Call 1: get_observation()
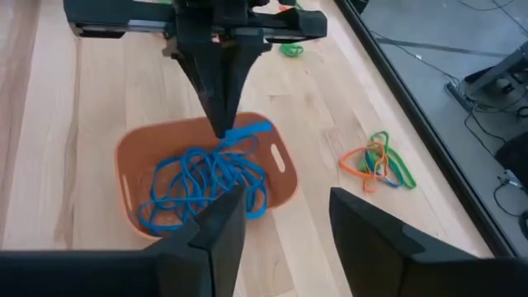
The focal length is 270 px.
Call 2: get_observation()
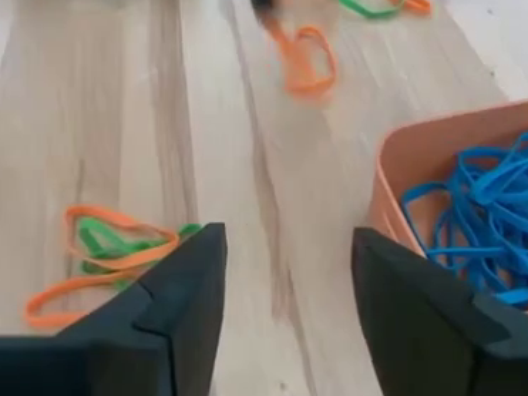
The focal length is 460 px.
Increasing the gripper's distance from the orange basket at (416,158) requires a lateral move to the left.
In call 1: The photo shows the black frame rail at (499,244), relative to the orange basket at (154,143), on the right.
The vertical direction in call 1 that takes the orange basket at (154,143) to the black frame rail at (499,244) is down.
